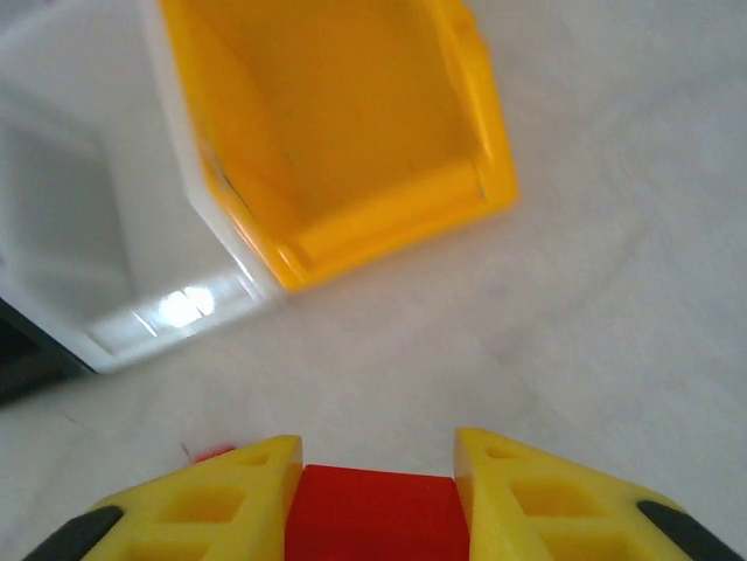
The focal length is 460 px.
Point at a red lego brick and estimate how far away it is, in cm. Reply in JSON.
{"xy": [351, 514], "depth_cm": 7.8}
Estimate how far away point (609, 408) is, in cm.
20.8
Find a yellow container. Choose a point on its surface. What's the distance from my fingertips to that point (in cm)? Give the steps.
Where the fingertips would meet: at (375, 455), depth ≈ 9.3 cm
Yellow container: at (348, 123), depth ≈ 25.9 cm
Forward = object depth - fingertip depth = 25.9 - 9.3 = 16.6 cm
Right of the fingertips ≈ -1.3 cm
Down from the fingertips ≈ -12.5 cm
Total distance = √(forward² + right² + down²) = √(16.6² + (-1.3)² + (-12.5)²) = 20.8 cm
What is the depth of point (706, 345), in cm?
20.1
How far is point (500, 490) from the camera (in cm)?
6.6
